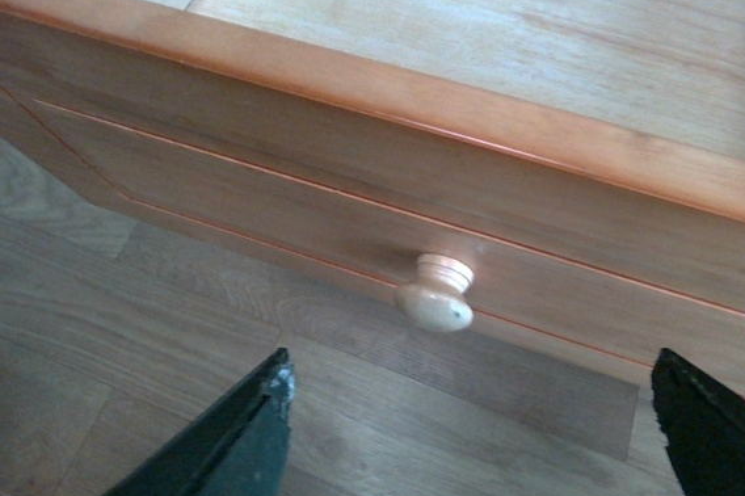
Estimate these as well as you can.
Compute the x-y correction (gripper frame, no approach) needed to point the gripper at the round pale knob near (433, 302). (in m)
left by 0.004 m and down by 0.022 m

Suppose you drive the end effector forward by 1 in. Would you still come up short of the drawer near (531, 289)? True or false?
true

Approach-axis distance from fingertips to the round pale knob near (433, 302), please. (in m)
0.049 m

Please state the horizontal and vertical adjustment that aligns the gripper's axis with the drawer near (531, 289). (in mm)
right by 26 mm and down by 23 mm

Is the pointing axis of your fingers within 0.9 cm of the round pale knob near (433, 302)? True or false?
false

